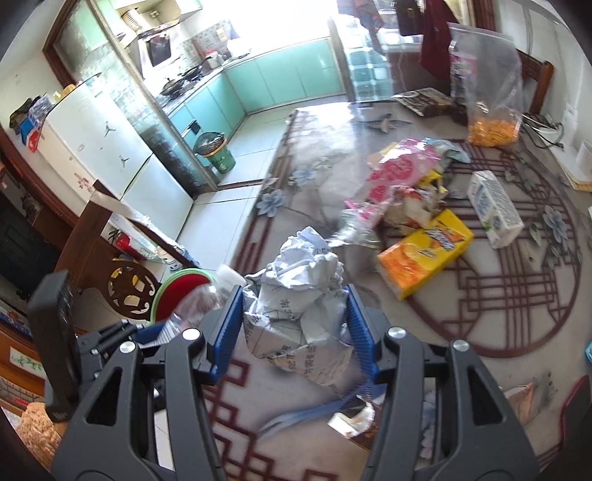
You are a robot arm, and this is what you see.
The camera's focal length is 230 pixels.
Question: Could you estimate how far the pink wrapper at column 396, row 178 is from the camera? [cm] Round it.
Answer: 30 centimetres or so.

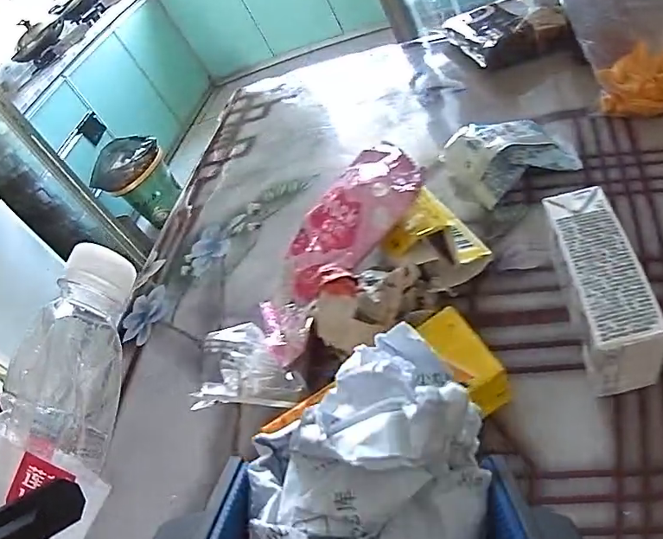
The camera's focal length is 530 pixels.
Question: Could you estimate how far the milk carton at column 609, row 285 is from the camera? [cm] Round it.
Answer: 24 centimetres or so.

